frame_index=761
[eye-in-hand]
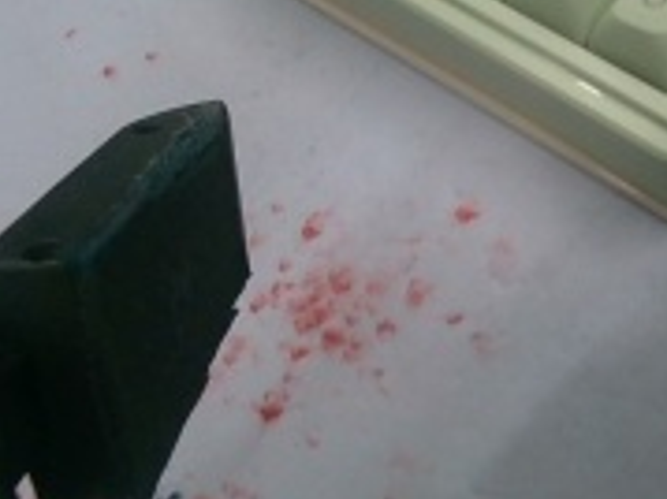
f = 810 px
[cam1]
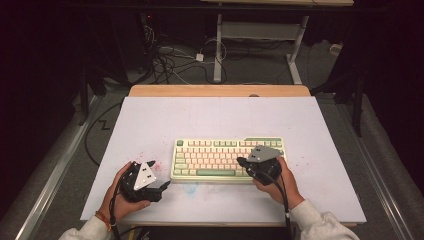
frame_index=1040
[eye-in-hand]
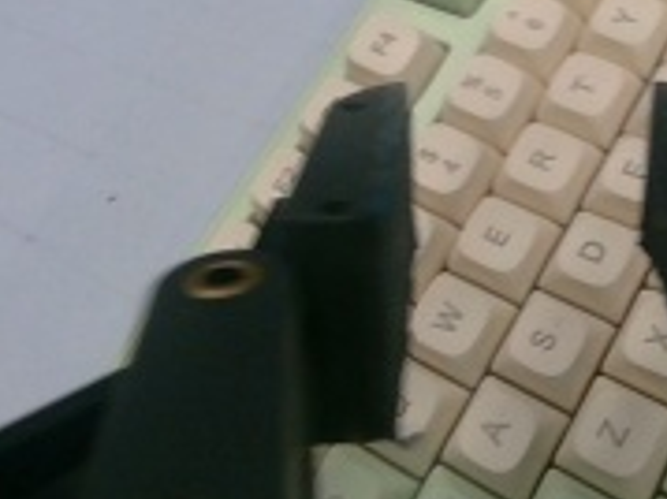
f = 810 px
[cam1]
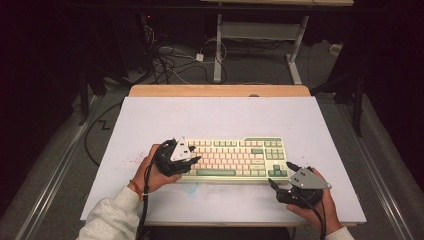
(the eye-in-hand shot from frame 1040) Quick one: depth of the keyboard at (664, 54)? Depth: 16.0cm.
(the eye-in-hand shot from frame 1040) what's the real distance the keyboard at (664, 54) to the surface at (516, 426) About 8.4cm, straight-line.
